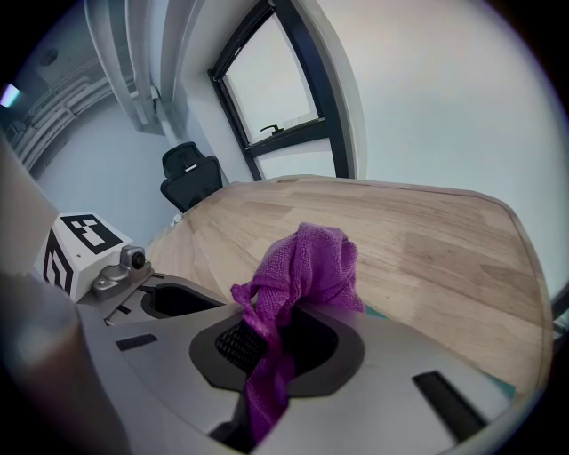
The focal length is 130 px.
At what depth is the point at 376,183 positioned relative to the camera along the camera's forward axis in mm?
285

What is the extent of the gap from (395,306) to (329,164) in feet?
2.480

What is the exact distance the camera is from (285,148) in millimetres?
831

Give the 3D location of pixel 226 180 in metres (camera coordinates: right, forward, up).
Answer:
(-0.500, 1.083, 0.444)

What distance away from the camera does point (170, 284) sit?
118mm

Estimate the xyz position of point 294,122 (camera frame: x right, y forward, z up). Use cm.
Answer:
(6.8, 68.1, 66.3)

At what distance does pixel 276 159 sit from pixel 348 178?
585mm

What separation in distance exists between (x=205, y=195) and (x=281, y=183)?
78.8 centimetres

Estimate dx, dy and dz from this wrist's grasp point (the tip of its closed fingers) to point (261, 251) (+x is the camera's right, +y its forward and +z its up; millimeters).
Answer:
(-32, 134, 18)

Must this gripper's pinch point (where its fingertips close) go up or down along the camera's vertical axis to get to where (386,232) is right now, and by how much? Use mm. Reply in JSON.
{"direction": "up", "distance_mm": 52}

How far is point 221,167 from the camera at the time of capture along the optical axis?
102.3cm

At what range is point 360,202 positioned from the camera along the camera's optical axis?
25.1 cm

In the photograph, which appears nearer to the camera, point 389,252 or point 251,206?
point 389,252

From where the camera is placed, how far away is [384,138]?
453mm

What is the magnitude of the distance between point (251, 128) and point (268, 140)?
0.950 feet

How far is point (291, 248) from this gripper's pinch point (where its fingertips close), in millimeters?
46

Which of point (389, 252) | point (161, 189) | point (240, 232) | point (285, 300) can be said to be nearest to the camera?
point (285, 300)

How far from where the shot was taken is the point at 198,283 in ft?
0.747

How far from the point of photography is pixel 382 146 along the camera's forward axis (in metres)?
0.482

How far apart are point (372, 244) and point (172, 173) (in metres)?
1.152

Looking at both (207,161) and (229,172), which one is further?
(229,172)

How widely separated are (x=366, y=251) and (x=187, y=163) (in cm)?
115.9

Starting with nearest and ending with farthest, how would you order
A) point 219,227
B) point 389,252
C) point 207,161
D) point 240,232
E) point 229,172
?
point 389,252, point 240,232, point 219,227, point 207,161, point 229,172

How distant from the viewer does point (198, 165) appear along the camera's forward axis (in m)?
0.862

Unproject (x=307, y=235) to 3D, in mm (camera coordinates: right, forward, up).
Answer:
(17, 95, -3)

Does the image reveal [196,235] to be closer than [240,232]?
No

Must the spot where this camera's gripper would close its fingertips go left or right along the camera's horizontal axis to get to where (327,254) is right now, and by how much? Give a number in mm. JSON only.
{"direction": "right", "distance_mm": 37}
